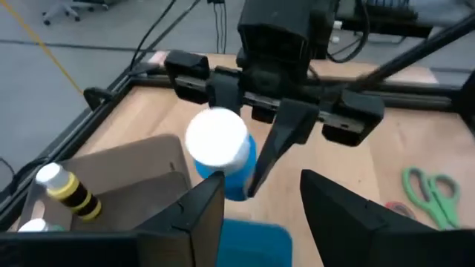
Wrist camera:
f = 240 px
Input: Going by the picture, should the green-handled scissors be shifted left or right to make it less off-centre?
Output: left
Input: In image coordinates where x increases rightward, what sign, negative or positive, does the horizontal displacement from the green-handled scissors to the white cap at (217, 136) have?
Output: negative
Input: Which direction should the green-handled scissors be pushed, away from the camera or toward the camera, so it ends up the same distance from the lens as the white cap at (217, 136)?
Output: toward the camera
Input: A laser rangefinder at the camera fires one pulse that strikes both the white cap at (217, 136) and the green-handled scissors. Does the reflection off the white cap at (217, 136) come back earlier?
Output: yes
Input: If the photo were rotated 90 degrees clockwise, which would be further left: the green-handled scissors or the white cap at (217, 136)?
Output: the green-handled scissors
